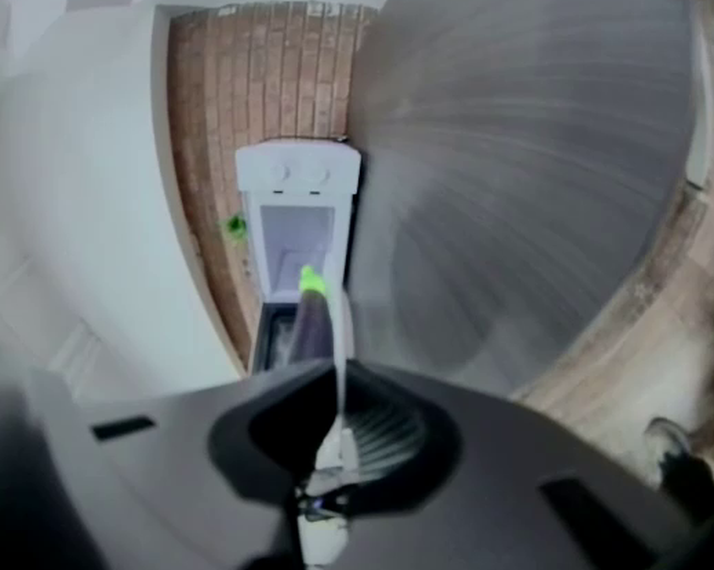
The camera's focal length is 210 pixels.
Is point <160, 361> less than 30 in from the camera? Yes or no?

no

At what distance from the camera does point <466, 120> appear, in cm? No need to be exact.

about 10 cm

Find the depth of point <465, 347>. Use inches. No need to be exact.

about 5 in

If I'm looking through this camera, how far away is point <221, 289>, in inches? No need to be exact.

about 40 in

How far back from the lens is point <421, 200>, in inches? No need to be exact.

about 7 in

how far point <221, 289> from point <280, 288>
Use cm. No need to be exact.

about 66 cm

